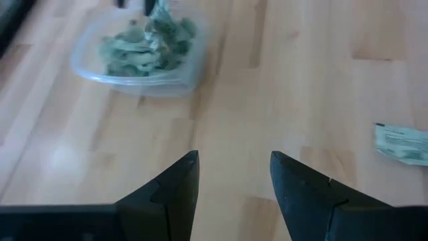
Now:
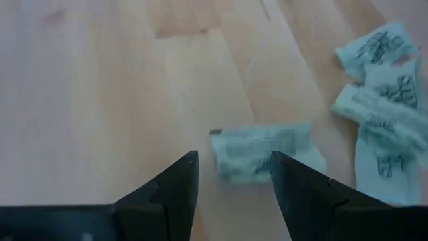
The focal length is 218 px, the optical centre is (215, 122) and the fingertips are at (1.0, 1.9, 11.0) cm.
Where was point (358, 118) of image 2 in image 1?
out of view
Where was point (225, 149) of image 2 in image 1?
[384, 137]
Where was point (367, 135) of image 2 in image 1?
out of view
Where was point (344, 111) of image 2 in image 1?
out of view
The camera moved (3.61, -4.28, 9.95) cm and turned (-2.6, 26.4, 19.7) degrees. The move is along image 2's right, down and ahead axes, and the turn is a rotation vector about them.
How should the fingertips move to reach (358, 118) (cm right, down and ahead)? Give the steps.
Match in image 1: out of view, so can't triangulate
Depth by eye ≈ 12.0 cm
Right of the camera = (x − centre x) × depth ÷ focal length = (358 − 215) × 12.0 ÷ 218 = 7.9 cm
Down from the camera = (y − centre y) × depth ÷ focal length = (118 − 122) × 12.0 ÷ 218 = -0.2 cm
From the fingertips = (right, down, depth) − fingertips = (7.9, -0.2, 12.0) − (1.0, 1.9, 11.0) = (6.9, -2.1, 1.0) cm
Between the fingers? no
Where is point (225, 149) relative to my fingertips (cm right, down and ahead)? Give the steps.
Match in image 1: (384, 137)
Lens distortion: small
Without the rotation = (384, 137) rotated by (2.6, -26.4, -19.7) degrees = (255, 94)
Parallax in y = 94 − 149 = -55 px
Pixels from centre = 94 − 122 = -28 px
Depth = (focal length × move down − pixels from centre × move ahead) ÷ parallax = (218 × (-4.28) − (-28) × 9.95) ÷ (-55) = (-933.04 − (-278.6)) ÷ (-55) = -654.44 ÷ (-55) = 11.9 cm
Right of the camera = (x − centre x) × depth ÷ focal length = (225 − 215) × 11.9 ÷ 218 = 0.5 cm
Down from the camera = (y − centre y) × depth ÷ focal length = (149 − 122) × 11.9 ÷ 218 = 1.5 cm
From the fingertips = (right, down, depth) − fingertips = (0.5, 1.5, 11.9) − (1.0, 1.9, 11.0) = (-0.5, -0.4, 0.9) cm
Between the fingers? maybe
